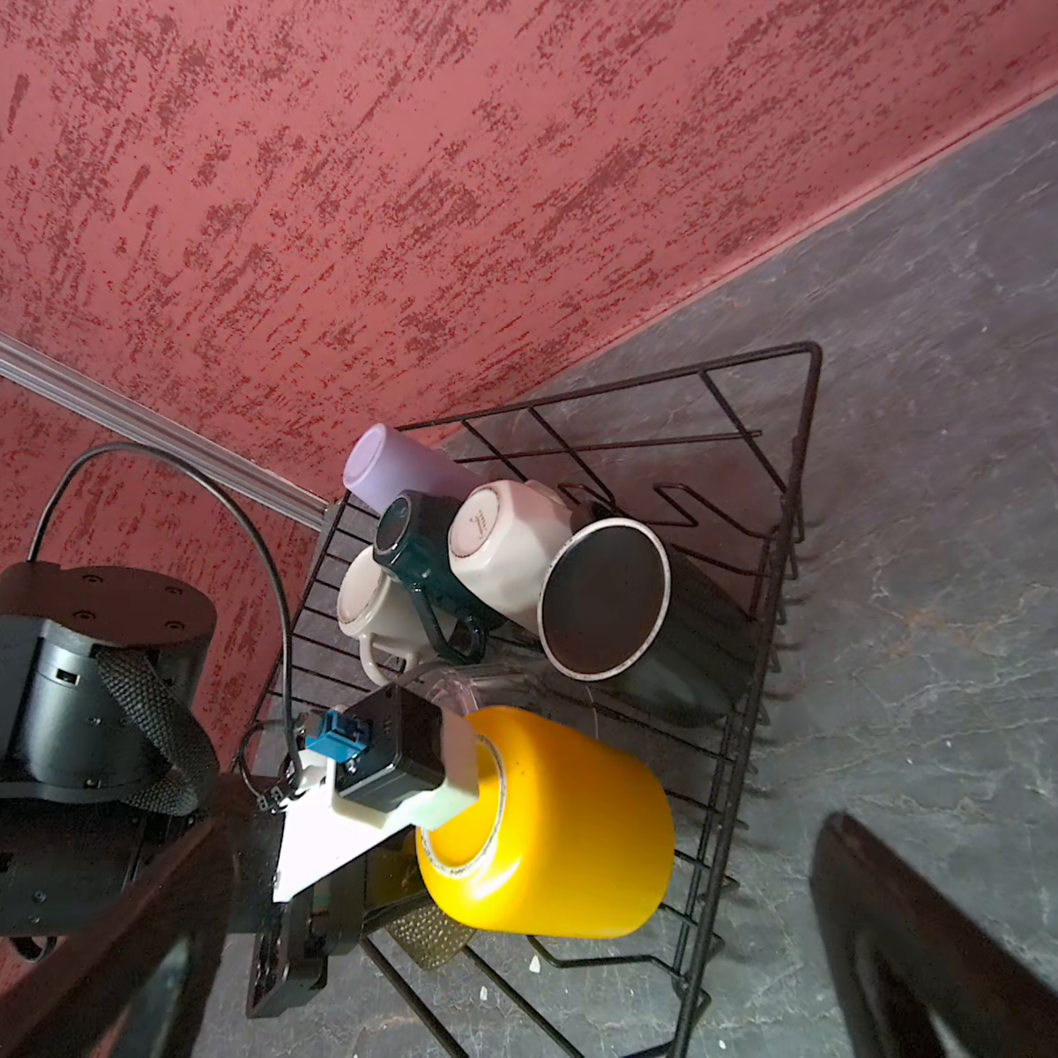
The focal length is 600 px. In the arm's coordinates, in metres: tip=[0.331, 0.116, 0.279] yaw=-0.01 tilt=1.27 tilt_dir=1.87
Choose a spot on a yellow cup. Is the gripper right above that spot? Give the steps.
Yellow cup: pixel (558, 824)
Where the gripper would land: (964, 953)
Gap right in the image ≈ -0.085 m
Gap up in the image ≈ 0.036 m
Image right, in the arm's axes = (cos(yaw), sin(yaw)) = (cos(-0.01), sin(-0.01)) = (1.000, -0.010)
Image up, in the arm's axes = (-sin(yaw), cos(yaw)) = (0.010, 1.000)
Move = gap right × image right + gap up × image up = -0.085 × (1.000, -0.010) + 0.036 × (0.010, 1.000) = (-0.085, 0.037) m
Goal = tip + move = (0.331, 0.116) + (-0.085, 0.037) = (0.246, 0.153) m
Distance to move = √((-0.085)² + 0.037²) = 0.093 m
Lined up (within 0.02 m)? 0.093 ≥ 0.02, so no
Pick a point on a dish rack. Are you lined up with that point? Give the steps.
Dish rack: pixel (790, 511)
Where the gripper would land: (964, 953)
Gap right in the image ≈ 0.022 m, ignoring height (the point only appears left of the landing spot because of the viewpoint)
Gap up in the image ≈ 0.139 m
Image right, in the arm's axes = (cos(yaw), sin(yaw)) = (cos(-0.01), sin(-0.01)) = (1.000, -0.010)
Image up, in the arm's axes = (-sin(yaw), cos(yaw)) = (0.010, 1.000)
Move = gap right × image right + gap up × image up = 0.022 × (1.000, -0.010) + 0.139 × (0.010, 1.000) = (0.023, 0.139) m
Goal = tip + move = (0.331, 0.116) + (0.023, 0.139) = (0.354, 0.255) m
Distance to move = √(0.023² + 0.139²) = 0.141 m
Lined up (within 0.02 m)? 0.141 ≥ 0.02, so no
